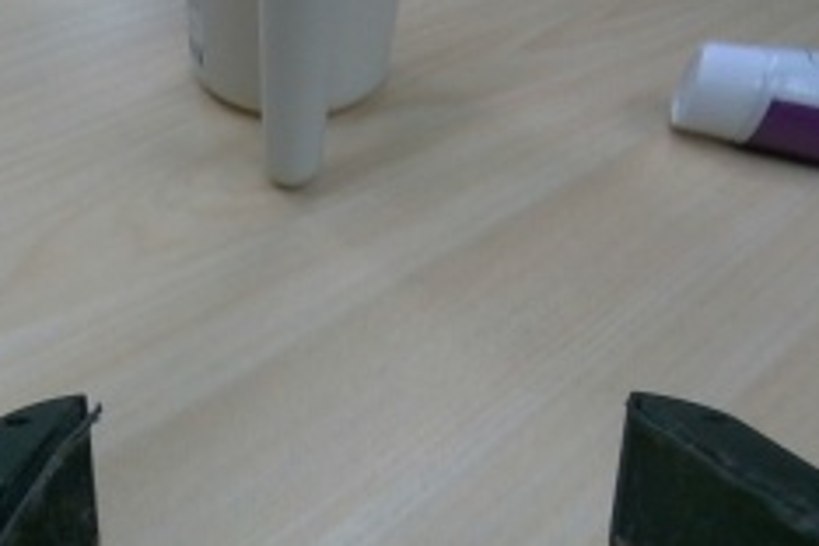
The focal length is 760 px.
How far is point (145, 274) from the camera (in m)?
0.208
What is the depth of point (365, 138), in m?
0.257
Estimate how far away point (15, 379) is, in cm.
18.3
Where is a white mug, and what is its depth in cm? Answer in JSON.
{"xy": [288, 22], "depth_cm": 18.9}
